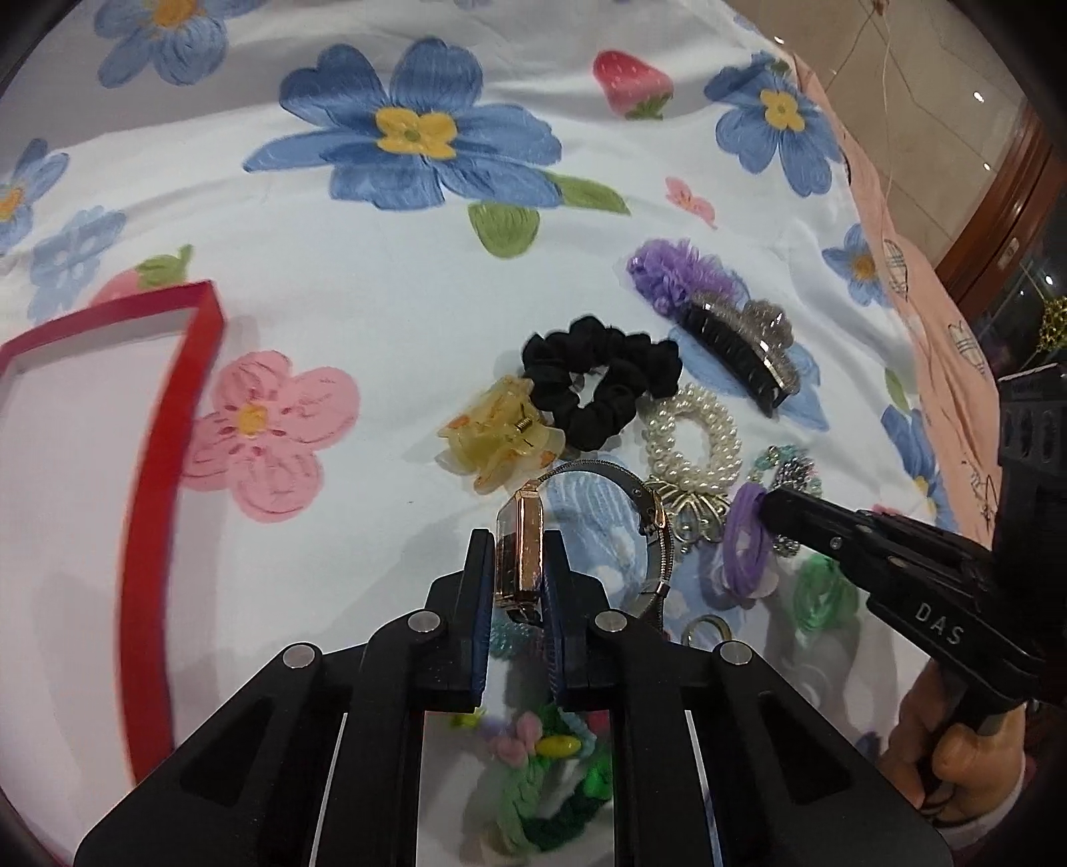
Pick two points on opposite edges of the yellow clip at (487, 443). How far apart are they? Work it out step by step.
Actual span ≈ 4.0 cm
Endpoints: (451, 466), (539, 413)
Apparent span = √((539 − 451)² + (466 − 413)²) = 103 px
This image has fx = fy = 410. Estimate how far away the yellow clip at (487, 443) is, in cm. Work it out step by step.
Depth = focal length × actual span ÷ apparent span = 410 × 4.0 ÷ 103 = 15.9 cm
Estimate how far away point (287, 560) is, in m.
0.122
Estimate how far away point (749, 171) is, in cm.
39.5
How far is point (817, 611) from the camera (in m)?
0.150
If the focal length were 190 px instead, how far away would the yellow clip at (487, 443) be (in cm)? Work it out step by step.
Depth = focal length × actual span ÷ apparent span = 190 × 4.0 ÷ 103 = 7.4 cm
